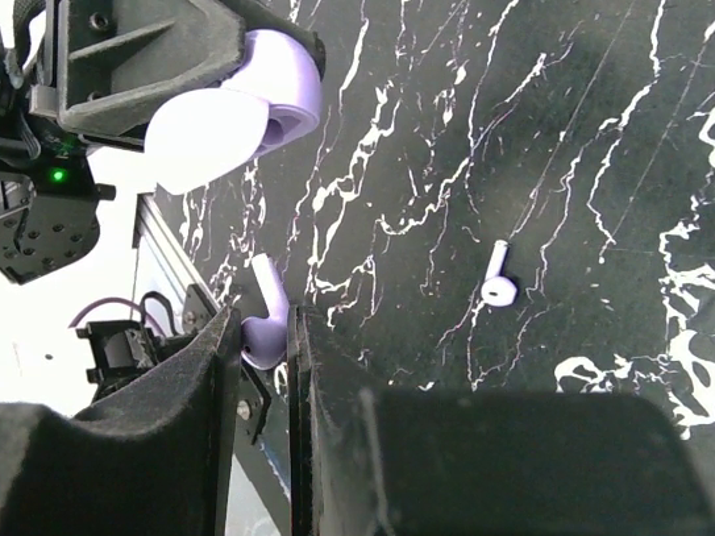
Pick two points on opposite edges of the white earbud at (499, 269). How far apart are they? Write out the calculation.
Physical size ≈ 3.3 cm
Opposite edges: (499, 240), (499, 306)
Apparent size = 306 - 240 = 66 px
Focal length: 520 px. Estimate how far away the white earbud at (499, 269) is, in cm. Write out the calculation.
Distance from the camera = focal length × physical size / apparent size = 520 × 3.3 / 66 = 26.0 cm
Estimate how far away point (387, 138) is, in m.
0.330
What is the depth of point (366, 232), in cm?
35.4
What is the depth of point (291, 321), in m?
0.133
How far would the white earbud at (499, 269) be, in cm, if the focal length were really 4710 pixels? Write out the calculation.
Distance from the camera = focal length × physical size / apparent size = 4710 × 3.3 / 66 = 235.5 cm
